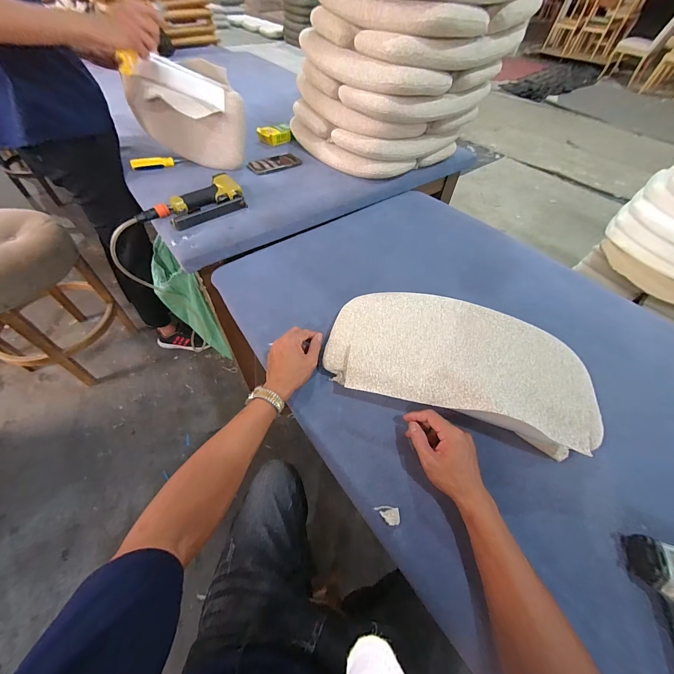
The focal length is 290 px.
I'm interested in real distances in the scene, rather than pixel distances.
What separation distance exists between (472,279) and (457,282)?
0.148ft

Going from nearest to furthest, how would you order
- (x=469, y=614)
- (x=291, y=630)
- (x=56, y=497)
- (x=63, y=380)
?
(x=469, y=614), (x=291, y=630), (x=56, y=497), (x=63, y=380)

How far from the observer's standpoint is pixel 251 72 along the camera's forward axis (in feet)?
5.136

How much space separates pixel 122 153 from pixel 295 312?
2.747ft

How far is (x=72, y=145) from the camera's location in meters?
0.755

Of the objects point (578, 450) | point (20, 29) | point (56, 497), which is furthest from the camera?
point (56, 497)

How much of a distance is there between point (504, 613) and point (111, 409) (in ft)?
4.809

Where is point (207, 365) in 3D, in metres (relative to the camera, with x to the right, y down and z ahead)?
(-0.617, 0.135, 1.393)

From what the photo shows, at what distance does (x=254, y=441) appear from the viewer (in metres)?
0.408

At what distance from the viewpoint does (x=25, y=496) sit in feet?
3.416

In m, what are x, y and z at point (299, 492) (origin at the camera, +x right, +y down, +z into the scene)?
(-0.082, 0.342, 0.643)

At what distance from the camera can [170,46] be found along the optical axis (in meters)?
1.698

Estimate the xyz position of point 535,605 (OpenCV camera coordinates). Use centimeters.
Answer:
(20.9, 28.3, 30.9)

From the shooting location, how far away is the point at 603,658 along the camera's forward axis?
32.4 cm

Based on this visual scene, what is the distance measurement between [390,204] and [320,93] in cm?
38.8

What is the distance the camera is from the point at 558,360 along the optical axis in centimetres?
49.7

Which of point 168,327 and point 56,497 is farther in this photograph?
point 168,327

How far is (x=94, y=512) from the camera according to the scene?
3.404 feet

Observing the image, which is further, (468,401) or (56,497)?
(56,497)

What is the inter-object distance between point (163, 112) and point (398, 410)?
1.038 metres

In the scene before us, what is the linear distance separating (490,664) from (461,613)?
4.5 cm

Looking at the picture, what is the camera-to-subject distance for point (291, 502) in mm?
606

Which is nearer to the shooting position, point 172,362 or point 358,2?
point 358,2
